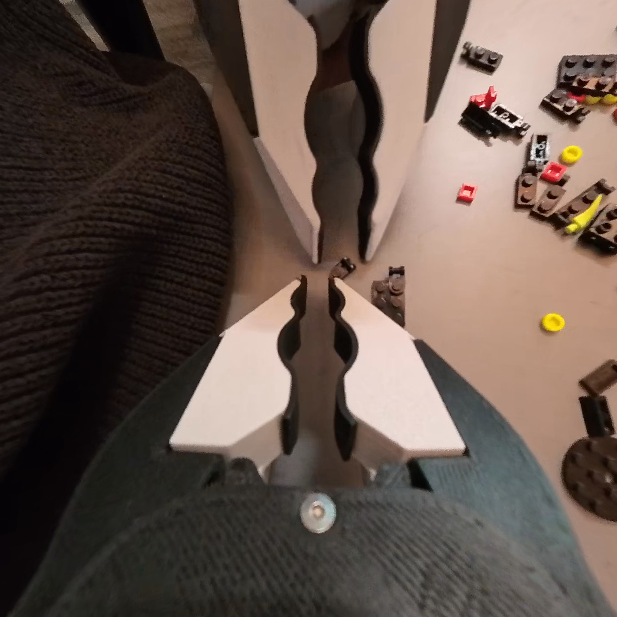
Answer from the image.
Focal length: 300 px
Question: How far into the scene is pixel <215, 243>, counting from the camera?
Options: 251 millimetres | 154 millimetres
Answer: 154 millimetres

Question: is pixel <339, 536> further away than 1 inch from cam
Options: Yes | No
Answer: Yes

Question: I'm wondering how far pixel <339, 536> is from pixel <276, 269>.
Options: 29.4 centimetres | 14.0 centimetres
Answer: 14.0 centimetres

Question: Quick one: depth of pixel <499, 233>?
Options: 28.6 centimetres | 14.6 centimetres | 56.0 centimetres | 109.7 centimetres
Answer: 14.6 centimetres

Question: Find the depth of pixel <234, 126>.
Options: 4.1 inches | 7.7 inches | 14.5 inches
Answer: 7.7 inches

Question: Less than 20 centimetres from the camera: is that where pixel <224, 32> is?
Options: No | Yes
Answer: Yes

